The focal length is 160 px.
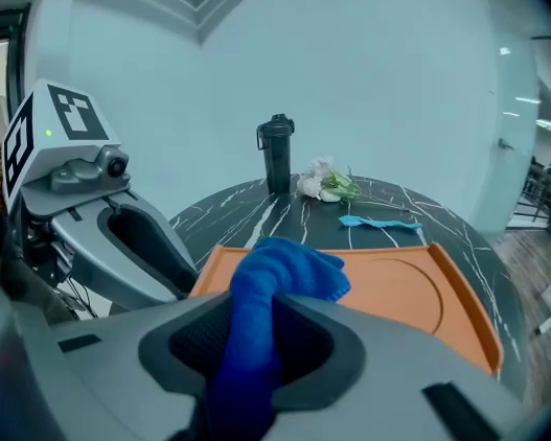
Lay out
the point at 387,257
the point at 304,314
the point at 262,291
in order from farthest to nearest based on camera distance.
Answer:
the point at 387,257 > the point at 262,291 > the point at 304,314

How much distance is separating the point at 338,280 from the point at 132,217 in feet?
0.604

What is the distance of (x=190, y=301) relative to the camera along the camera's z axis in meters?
0.082

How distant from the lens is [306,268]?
11.5cm

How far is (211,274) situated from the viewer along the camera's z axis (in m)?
0.135

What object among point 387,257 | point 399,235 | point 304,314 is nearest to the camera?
point 304,314

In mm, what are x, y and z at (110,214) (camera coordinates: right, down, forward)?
(-145, -4, 96)

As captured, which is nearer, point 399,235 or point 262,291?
point 262,291

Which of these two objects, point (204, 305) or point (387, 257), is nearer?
point (204, 305)

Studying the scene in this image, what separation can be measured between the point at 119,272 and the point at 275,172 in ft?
1.405

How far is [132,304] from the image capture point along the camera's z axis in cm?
6.5

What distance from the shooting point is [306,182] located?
15.49 inches

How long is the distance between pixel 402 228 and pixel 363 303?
27.1cm

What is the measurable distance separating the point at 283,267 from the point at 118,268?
0.106m

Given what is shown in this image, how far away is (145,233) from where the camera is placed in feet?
0.374

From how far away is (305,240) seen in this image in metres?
0.281

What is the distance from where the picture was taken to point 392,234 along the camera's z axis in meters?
0.278

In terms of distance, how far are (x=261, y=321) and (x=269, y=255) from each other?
4.7cm

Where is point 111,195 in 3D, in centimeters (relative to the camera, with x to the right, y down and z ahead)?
(-15.1, -2.3, 10.0)

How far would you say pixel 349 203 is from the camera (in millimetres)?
395

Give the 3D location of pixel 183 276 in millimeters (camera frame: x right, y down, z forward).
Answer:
(-76, 48, 115)

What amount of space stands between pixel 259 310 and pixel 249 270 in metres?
0.029
